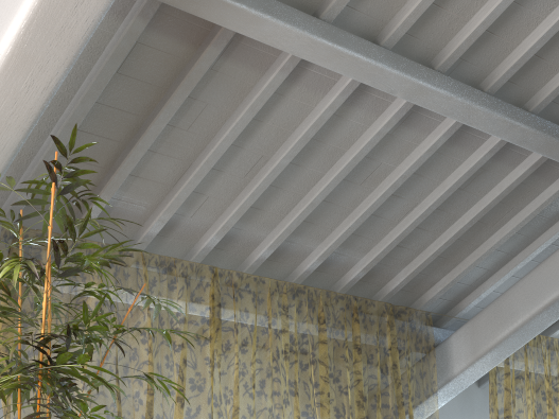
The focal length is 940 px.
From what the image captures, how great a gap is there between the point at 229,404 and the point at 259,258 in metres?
3.98

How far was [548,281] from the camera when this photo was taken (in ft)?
22.0

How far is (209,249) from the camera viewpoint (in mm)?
5880

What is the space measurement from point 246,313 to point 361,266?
4.41 metres

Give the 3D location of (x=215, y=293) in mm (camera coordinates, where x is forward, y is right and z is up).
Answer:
(15961, -1087, -1430)

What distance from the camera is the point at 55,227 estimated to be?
539 centimetres

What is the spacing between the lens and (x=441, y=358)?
7261 mm

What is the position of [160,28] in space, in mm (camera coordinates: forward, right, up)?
(4541, -568, 860)

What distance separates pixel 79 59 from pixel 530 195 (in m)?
3.45

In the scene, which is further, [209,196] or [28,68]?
[209,196]

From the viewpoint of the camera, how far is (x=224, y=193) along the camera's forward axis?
5611 mm

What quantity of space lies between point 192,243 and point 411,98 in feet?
5.55

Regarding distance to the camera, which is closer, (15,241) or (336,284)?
(336,284)

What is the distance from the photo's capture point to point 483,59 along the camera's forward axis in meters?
5.39

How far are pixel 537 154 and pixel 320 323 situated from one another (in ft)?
32.8

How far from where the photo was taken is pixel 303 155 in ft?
18.2

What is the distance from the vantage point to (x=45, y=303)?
369cm

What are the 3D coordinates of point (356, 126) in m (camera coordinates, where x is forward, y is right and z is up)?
(5.51, 0.44, 0.47)

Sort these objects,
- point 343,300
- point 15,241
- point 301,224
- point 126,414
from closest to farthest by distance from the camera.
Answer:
point 301,224
point 126,414
point 343,300
point 15,241

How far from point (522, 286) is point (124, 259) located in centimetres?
506

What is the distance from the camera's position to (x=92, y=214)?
5.31m

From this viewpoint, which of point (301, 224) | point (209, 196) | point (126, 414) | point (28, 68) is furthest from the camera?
point (126, 414)
